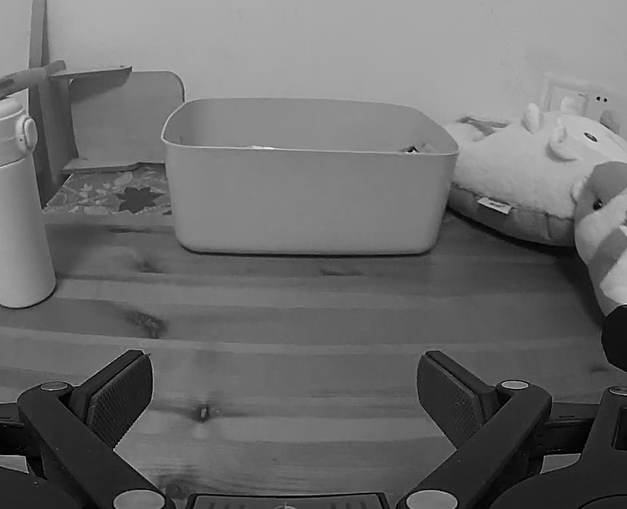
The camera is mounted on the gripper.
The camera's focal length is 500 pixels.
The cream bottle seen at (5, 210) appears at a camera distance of 0.348 m.
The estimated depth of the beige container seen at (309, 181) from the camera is 0.442 m.
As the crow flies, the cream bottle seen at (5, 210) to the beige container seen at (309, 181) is 0.266 m.
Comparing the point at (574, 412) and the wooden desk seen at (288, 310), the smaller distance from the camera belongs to the point at (574, 412).
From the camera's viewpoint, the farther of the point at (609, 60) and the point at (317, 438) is the point at (609, 60).
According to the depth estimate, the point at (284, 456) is 0.296 m from the camera.
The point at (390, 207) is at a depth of 0.470 m.
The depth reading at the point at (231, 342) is 0.388 m.
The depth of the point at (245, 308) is 0.429 m.
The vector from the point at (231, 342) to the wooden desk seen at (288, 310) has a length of 0.065 m.
